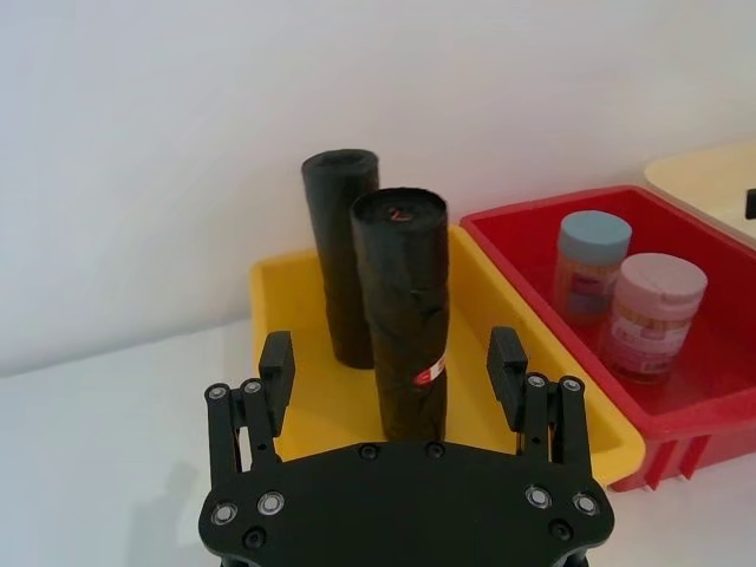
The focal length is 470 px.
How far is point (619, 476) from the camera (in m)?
0.20
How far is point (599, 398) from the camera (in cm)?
23.0
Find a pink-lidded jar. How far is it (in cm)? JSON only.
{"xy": [659, 288], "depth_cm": 28.6}
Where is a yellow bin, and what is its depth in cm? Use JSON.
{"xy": [332, 412], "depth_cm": 32.3}
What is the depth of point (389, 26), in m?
0.34
